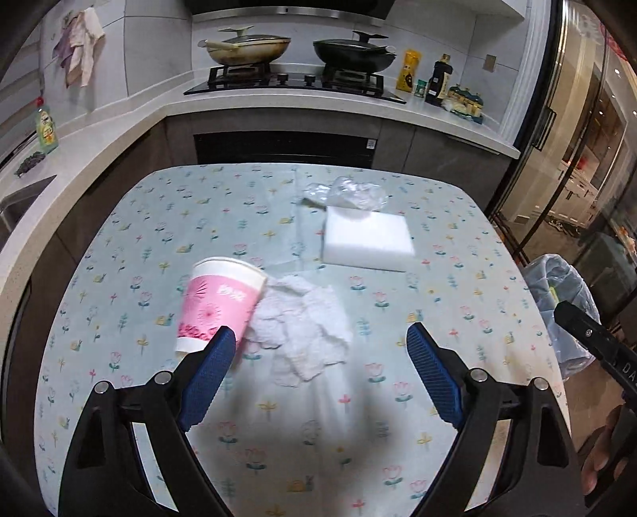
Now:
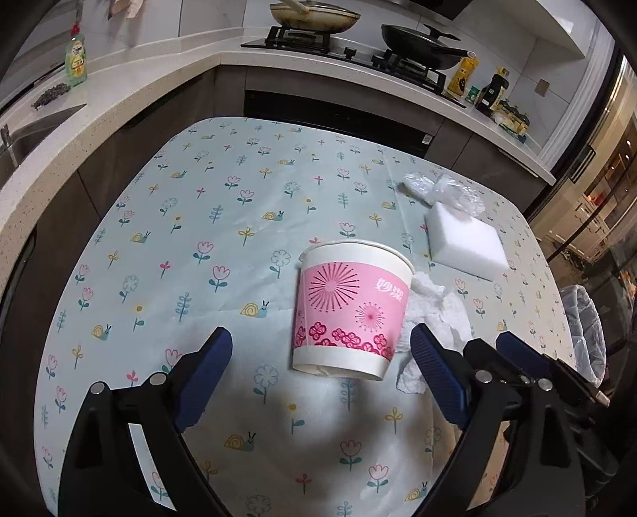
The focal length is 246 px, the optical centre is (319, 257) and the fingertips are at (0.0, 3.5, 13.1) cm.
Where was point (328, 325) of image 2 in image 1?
[184, 323]
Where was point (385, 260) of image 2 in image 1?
[232, 270]
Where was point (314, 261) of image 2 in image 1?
[190, 279]
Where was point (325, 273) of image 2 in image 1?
[191, 286]
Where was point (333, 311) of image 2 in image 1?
[187, 312]
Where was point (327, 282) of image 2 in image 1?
[189, 292]
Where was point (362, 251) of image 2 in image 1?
[215, 266]
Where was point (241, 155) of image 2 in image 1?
[170, 202]
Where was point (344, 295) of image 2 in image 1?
[195, 300]
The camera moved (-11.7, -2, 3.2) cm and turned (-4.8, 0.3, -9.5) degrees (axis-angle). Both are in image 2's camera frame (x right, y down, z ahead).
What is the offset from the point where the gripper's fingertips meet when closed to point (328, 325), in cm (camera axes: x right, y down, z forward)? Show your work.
Match in image 1: (184, 323)
Lens distortion: too large to triangulate
Depth ≈ 13.7 cm
Right of the camera = (x − centre x) × depth ÷ focal length = (328 − 319) × 13.7 ÷ 246 = 0.5 cm
Down from the camera = (y − centre y) × depth ÷ focal length = (325 − 257) × 13.7 ÷ 246 = 3.8 cm
Offset = (right, down, depth) − fingertips = (0.5, 3.8, 13.7) − (0.0, 3.5, 13.1) = (0.5, 0.3, 0.6) cm
Between the fingers? maybe
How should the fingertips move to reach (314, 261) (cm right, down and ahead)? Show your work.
Match in image 1: (190, 279)
Lens distortion: too large to triangulate
Depth ≈ 17.2 cm
Right of the camera = (x − centre x) × depth ÷ focal length = (314 − 319) × 17.2 ÷ 246 = -0.3 cm
Down from the camera = (y − centre y) × depth ÷ focal length = (261 − 257) × 17.2 ÷ 246 = 0.3 cm
Offset = (right, down, depth) − fingertips = (-0.3, 0.3, 17.2) − (0.0, 3.5, 13.1) = (-0.3, -3.2, 4.1) cm
Between the fingers? no
